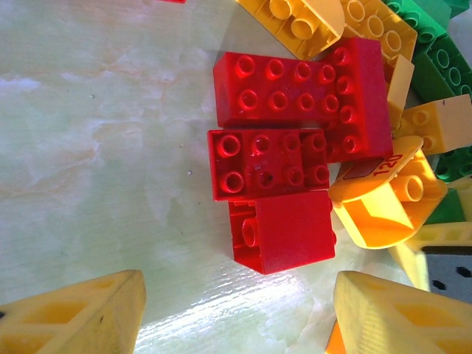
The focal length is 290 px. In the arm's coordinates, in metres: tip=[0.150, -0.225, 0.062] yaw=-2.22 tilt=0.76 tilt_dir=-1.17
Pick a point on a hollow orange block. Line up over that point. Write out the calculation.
Hollow orange block: at (384, 198)
Where the gripper would land: (196, 249)
Gap right in the picture ≈ 0.081 m
Gap up in the picture ≈ 0.025 m
Picture right, in the arm's axes = (cos(yaw), sin(yaw)) = (cos(-2.22), sin(-2.22)) = (-0.605, -0.797)
Picture up, in the arm's axes = (-sin(yaw), cos(yaw)) = (0.797, -0.605)
Move = gap right × picture right + gap up × picture up = 0.081 × (-0.605, -0.797) + 0.025 × (0.797, -0.605) = (-0.029, -0.080) m
Goal = tip + move = (0.150, -0.225) + (-0.029, -0.080) = (0.121, -0.305) m
Length of the move = √((-0.029)² + (-0.080)²) = 0.085 m
Lined up already (within 0.02 m)? 0.085 ≥ 0.02, so no
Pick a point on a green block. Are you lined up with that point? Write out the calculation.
Green block: at (450, 212)
Where the gripper would land: (196, 249)
Gap right in the picture ≈ 0.140 m
Gap up in the picture ≈ 0.019 m
Picture right, in the arm's axes = (cos(yaw), sin(yaw)) = (cos(-2.22), sin(-2.22)) = (-0.605, -0.797)
Picture up, in the arm's axes = (-sin(yaw), cos(yaw)) = (0.797, -0.605)
Move = gap right × picture right + gap up × picture up = 0.140 × (-0.605, -0.797) + 0.019 × (0.797, -0.605) = (-0.070, -0.123) m
Goal = tip + move = (0.150, -0.225) + (-0.070, -0.123) = (0.080, -0.348) m
Length of the move = √((-0.070)² + (-0.123)²) = 0.142 m
Lined up (within 0.02 m)? 0.142 ≥ 0.02, so no
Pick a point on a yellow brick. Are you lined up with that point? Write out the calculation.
Yellow brick: at (441, 122)
Where the gripper would land: (196, 249)
Gap right in the picture ≈ 0.139 m
Gap up in the picture ≈ 0.073 m
Picture right, in the arm's axes = (cos(yaw), sin(yaw)) = (cos(-2.22), sin(-2.22)) = (-0.605, -0.797)
Picture up, in the arm's axes = (-sin(yaw), cos(yaw)) = (0.797, -0.605)
Move = gap right × picture right + gap up × picture up = 0.139 × (-0.605, -0.797) + 0.073 × (0.797, -0.605) = (-0.026, -0.155) m
Goal = tip + move = (0.150, -0.225) + (-0.026, -0.155) = (0.124, -0.380) m
Length of the move = √((-0.026)² + (-0.155)²) = 0.157 m
Lined up (within 0.02 m)? 0.157 ≥ 0.02, so no
